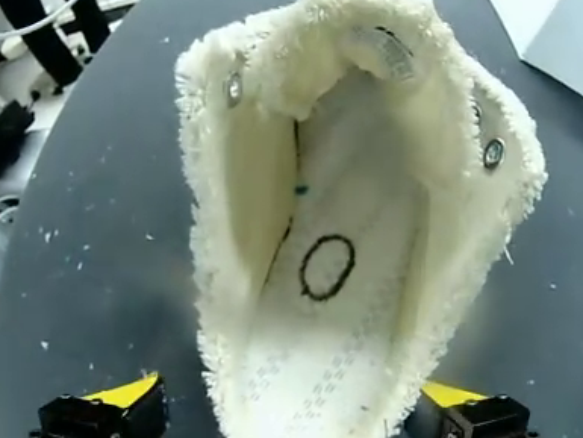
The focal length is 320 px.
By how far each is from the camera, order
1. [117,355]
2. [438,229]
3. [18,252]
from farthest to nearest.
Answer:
[18,252] → [117,355] → [438,229]

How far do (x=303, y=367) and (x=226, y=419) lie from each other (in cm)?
4.6

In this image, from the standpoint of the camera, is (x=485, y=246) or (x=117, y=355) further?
(x=117, y=355)

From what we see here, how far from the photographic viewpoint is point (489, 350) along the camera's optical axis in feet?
0.448

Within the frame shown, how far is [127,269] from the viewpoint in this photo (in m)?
0.153

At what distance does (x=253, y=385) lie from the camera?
0.120 meters

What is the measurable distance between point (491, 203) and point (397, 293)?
0.074 metres

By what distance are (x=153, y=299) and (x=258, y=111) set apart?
0.105 meters

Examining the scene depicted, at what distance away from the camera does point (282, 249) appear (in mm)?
145

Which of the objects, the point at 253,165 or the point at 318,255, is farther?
the point at 318,255

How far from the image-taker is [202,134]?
72 millimetres

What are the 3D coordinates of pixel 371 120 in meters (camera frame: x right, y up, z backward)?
(0.045, 0.057, -0.174)

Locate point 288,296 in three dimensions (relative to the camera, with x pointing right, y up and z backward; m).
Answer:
(-0.001, -0.034, -0.137)

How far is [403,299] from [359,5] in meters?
0.119

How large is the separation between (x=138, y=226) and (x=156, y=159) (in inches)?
1.66

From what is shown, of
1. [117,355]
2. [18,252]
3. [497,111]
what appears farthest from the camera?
[18,252]

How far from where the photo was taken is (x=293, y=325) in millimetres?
132

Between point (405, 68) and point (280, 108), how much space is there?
0.143 ft

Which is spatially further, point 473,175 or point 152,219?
point 152,219

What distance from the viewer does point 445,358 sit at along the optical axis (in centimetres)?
13.6

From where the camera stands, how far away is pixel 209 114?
0.237ft

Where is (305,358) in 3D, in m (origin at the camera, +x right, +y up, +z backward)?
(0.006, -0.059, -0.126)

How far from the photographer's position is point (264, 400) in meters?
0.118
